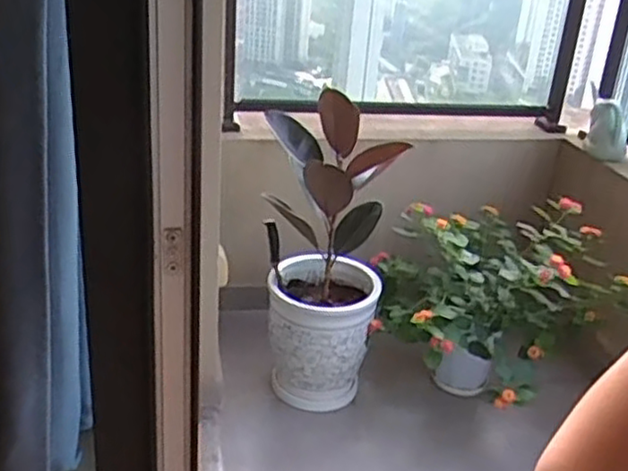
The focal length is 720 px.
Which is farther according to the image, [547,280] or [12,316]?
[547,280]

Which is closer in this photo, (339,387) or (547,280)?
(547,280)

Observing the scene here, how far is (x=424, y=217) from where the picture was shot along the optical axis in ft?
5.071

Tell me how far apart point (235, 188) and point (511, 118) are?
2.065 feet

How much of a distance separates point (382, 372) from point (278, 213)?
448mm

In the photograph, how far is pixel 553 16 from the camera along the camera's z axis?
2.536 metres

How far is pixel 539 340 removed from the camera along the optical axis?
1.548 meters

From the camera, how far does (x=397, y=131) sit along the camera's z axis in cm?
163.2

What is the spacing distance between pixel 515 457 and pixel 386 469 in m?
0.299

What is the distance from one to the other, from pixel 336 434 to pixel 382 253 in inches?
17.09

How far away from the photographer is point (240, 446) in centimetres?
160.0

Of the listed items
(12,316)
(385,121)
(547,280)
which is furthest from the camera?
(385,121)

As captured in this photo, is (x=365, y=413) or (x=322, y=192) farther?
(x=365, y=413)

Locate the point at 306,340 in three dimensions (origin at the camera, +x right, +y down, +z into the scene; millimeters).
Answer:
(-16, 231, 1583)

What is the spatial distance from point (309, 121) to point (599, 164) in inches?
25.19

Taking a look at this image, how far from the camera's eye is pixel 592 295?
4.793 feet

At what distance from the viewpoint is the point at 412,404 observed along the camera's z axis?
66.60 inches

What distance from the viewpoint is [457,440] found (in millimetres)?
1684

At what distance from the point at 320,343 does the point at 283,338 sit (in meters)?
0.085

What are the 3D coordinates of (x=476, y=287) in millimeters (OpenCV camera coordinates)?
(351, 113, 1551)

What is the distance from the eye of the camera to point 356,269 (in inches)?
63.72

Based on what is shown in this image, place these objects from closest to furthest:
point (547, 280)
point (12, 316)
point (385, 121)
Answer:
point (12, 316) < point (547, 280) < point (385, 121)

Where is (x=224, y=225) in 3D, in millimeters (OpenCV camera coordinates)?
(-207, -24, 1662)
